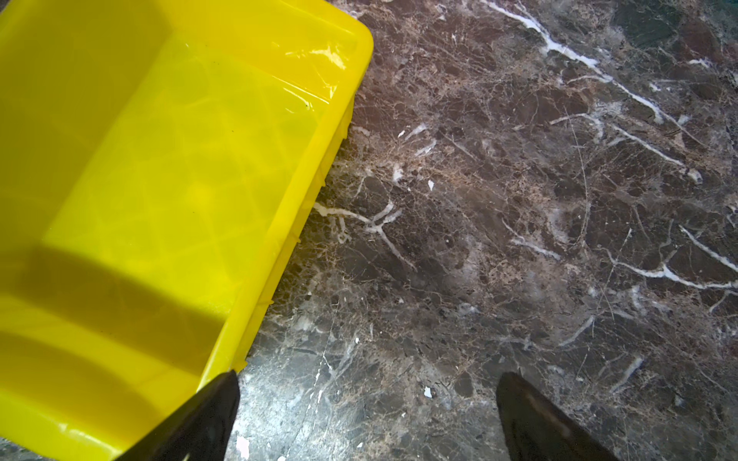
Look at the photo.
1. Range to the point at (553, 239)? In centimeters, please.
I'd say 22.6cm.
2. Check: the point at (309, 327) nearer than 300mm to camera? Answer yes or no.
yes
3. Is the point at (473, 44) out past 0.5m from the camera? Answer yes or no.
no
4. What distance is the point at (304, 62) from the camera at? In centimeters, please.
Depth: 17.7cm.
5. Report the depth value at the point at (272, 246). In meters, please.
The point at (272, 246) sits about 0.128m away.
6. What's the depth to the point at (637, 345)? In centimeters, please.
I'd estimate 22.1cm.
